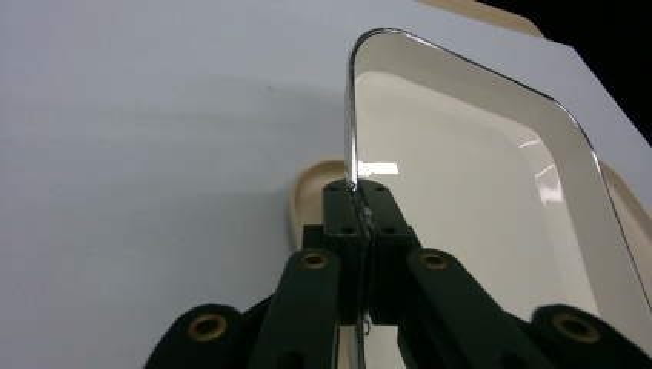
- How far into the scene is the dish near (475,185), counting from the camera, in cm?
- Approx. 17.7 cm.
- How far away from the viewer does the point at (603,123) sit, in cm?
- Approx. 46.0 cm.
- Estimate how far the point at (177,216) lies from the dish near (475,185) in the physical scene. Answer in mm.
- Approx. 156 mm.
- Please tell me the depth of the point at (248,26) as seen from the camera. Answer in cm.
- Approx. 26.0 cm.
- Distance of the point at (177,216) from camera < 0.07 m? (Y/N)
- N.
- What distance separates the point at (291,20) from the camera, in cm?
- Approx. 28.5 cm.
